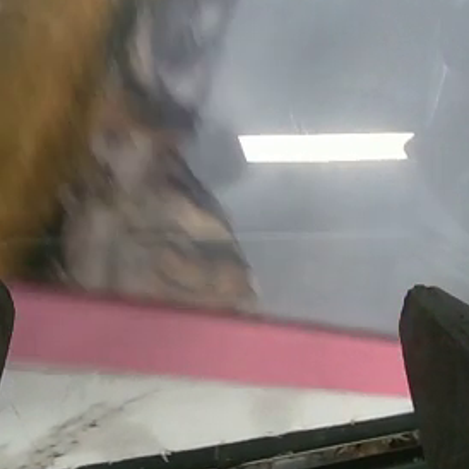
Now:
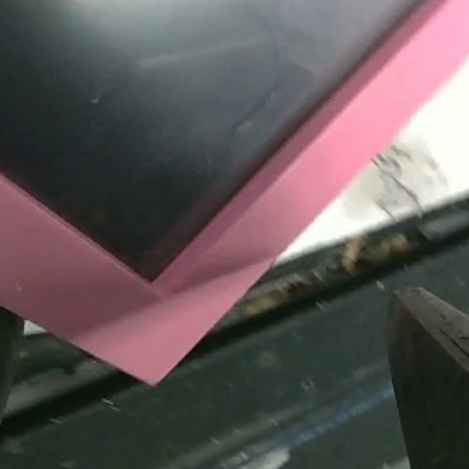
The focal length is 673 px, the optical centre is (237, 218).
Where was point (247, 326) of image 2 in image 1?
[356, 465]
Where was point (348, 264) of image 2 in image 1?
hidden
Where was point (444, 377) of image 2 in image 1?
on the gripper
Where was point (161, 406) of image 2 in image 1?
out of view
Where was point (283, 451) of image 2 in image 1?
out of view
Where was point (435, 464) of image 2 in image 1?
on the gripper
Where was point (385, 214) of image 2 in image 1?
out of view
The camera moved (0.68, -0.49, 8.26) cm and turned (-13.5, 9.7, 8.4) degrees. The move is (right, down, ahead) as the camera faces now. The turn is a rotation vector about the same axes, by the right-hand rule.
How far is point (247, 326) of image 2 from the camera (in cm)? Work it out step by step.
Match in image 1: (356, 465)
Lens distortion: small
Without the rotation = (356, 465) rotated by (13.5, -9.7, -8.4) degrees = (259, 284)
Parallax in y = 284 - 326 = -42 px
Pixels from centre = 284 - 218 = 66 px
Depth = (focal length * move down - pixels from centre * move ahead) / parallax = (673 * (-0.49) - 66 * 8.26) / (-42) = (-329.77 - 545.16) / (-42) = -874.93 / (-42) = 20.8 cm
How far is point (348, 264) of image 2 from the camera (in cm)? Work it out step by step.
Match in image 1: hidden, so can't triangulate
Estimated depth ~ 22.6 cm
